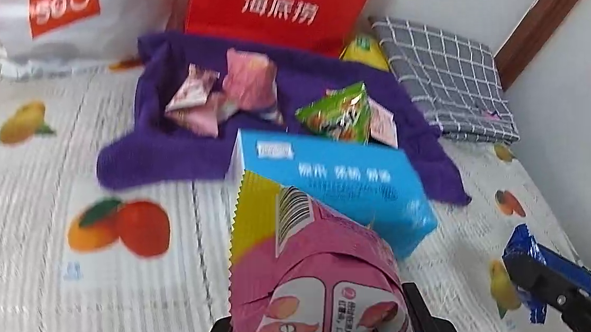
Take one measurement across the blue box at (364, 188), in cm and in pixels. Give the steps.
Physical size ≈ 17.0 cm
Endpoints: (239, 131), (436, 221)
Size in pixels = √((436 − 239)² + (221 − 131)²) = 217 px
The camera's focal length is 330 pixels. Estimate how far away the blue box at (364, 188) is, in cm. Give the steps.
Depth = focal length × physical size ÷ size in pixels = 330 × 17.0 ÷ 217 = 25.9 cm
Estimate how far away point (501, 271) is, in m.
0.338
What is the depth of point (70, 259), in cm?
17.0
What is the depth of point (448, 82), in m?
0.529
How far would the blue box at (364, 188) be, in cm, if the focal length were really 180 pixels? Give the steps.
Depth = focal length × physical size ÷ size in pixels = 180 × 17.0 ÷ 217 = 14.1 cm
